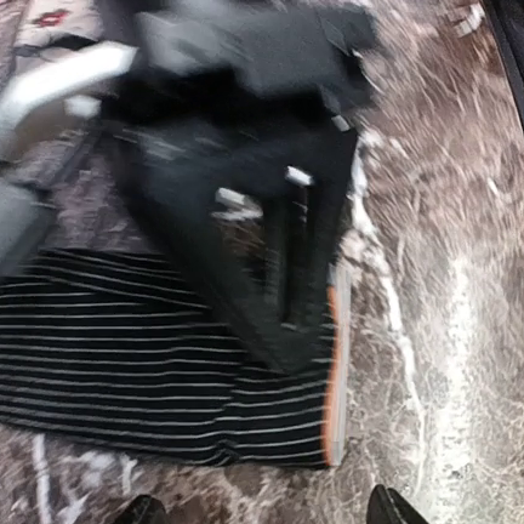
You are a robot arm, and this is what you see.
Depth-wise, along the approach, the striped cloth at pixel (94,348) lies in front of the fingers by 86 millimetres.
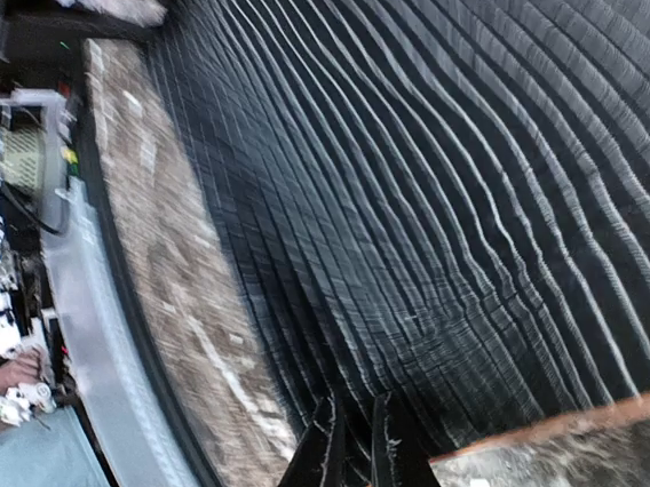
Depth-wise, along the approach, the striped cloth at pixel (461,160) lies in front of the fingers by 26 millimetres.
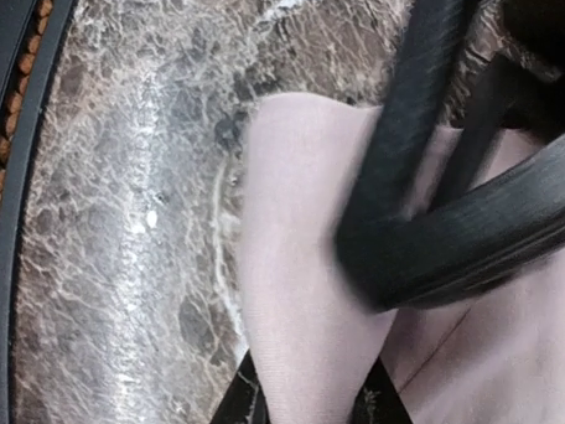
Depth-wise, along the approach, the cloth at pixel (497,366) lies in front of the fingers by 8 millimetres.
